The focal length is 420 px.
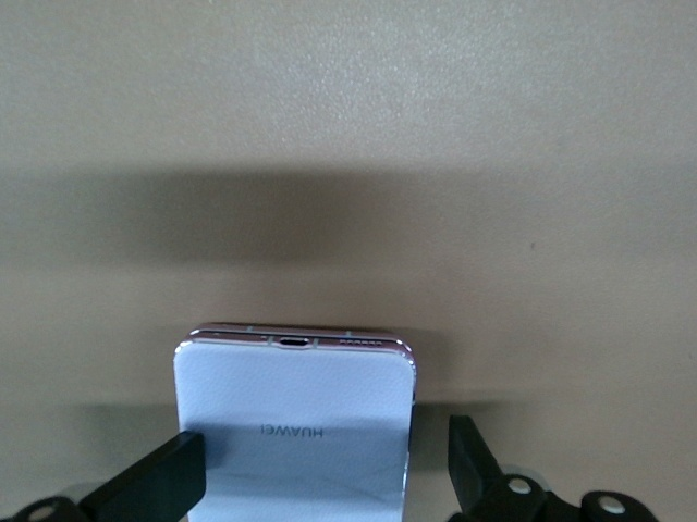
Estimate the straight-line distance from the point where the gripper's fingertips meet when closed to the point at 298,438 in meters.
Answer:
0.034

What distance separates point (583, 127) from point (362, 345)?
9.1 centimetres

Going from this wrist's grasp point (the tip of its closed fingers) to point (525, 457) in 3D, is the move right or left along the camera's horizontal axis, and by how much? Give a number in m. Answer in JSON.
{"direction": "right", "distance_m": 0.074}

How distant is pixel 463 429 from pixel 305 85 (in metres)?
0.115

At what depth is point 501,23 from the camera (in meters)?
0.114

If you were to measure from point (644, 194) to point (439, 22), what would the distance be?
0.263ft

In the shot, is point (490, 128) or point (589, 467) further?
point (589, 467)

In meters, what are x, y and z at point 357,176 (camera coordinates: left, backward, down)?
(-0.002, -0.125, -0.026)

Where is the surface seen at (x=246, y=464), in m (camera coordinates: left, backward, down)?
(0.034, -0.135, 0.064)

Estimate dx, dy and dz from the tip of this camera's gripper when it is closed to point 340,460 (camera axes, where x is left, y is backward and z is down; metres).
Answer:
(-0.007, 0.030, 0.000)

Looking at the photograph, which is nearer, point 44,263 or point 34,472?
point 44,263

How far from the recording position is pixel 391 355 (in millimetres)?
124

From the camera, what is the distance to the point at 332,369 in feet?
0.411

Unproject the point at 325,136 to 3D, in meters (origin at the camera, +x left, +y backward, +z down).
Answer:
(0.008, -0.121, -0.037)

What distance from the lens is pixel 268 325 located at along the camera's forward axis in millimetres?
138

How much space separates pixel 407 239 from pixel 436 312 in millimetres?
26

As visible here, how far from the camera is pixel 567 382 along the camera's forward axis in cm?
14.5

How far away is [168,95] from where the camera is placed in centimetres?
11.7

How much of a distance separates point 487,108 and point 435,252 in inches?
1.75

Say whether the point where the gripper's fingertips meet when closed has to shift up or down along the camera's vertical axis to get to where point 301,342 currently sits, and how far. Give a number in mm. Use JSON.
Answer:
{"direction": "up", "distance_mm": 39}

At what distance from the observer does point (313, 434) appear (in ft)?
0.431

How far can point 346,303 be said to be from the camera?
13.6cm

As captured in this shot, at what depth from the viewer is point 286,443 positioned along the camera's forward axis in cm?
13.2

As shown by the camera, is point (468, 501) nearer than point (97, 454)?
Yes

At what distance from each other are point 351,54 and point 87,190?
8.6cm
